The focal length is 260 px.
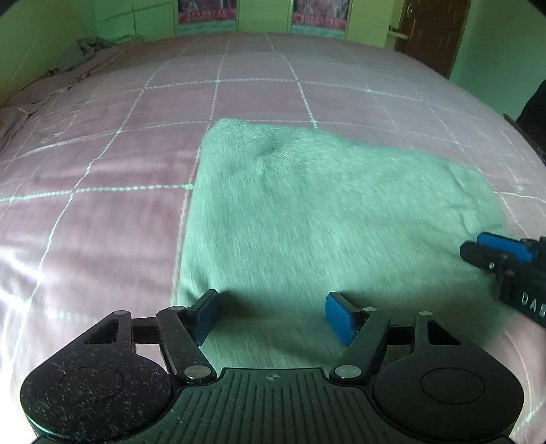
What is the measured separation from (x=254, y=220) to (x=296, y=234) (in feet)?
0.082

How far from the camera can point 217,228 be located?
14.0 cm

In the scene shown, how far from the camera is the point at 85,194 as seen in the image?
0.204 metres

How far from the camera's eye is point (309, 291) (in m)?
0.125

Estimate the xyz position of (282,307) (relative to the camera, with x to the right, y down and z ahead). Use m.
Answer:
(0.005, 0.042, 0.120)

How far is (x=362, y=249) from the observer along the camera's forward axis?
13.8cm

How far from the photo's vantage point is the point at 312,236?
0.463 feet

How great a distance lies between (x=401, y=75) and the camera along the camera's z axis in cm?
59.6

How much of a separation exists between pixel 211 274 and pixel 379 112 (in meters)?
0.392

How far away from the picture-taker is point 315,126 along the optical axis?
12.50 inches

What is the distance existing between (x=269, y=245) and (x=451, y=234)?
0.414 ft

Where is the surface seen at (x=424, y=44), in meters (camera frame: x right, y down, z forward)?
(1.527, -1.821, 1.768)

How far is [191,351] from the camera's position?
0.067 metres

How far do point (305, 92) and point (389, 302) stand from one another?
0.381 meters

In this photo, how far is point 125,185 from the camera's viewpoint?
0.215m

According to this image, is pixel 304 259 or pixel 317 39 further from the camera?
pixel 317 39

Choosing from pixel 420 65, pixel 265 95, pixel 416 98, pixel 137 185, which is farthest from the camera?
pixel 420 65

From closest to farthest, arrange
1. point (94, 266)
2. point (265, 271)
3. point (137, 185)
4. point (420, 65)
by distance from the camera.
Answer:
point (265, 271)
point (94, 266)
point (137, 185)
point (420, 65)

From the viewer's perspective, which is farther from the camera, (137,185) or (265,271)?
(137,185)

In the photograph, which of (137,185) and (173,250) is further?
(137,185)

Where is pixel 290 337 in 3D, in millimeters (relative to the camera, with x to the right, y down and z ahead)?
(9, 55, 113)

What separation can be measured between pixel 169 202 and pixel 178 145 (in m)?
0.096

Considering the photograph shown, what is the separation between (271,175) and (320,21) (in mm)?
1821
